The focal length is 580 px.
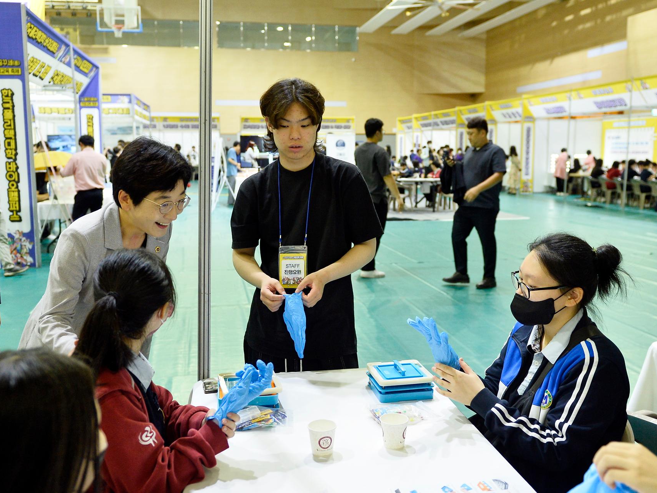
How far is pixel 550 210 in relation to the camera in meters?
12.1

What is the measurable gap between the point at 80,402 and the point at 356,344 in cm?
130

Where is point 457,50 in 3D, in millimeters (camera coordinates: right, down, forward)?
(5592, -8473, 24759)

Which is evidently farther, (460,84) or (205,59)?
(460,84)

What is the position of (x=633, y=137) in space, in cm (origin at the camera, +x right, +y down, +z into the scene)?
(802, -286, 1494)

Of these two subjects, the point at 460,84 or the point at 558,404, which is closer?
the point at 558,404

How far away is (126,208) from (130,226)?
0.26 feet

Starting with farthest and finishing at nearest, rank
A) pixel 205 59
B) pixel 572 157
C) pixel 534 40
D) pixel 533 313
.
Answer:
pixel 534 40 → pixel 572 157 → pixel 205 59 → pixel 533 313

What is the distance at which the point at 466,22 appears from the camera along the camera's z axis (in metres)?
23.7

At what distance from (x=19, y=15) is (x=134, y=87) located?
58.3 ft

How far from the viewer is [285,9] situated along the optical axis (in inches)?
878

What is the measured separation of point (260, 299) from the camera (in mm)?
1863

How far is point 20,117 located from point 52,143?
8.62 metres

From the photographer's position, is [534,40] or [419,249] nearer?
[419,249]

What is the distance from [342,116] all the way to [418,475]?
2360 cm

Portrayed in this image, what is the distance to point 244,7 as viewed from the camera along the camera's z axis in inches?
862

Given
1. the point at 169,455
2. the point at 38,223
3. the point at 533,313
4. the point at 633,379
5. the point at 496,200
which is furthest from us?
the point at 38,223

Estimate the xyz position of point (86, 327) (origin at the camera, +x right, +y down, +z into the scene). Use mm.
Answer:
(-478, 161, 1154)

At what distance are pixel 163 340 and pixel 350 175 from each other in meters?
2.67

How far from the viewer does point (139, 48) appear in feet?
73.6

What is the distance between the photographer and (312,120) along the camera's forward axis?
1756mm

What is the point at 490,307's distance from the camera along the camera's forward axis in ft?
15.6

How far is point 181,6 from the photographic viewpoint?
844 inches
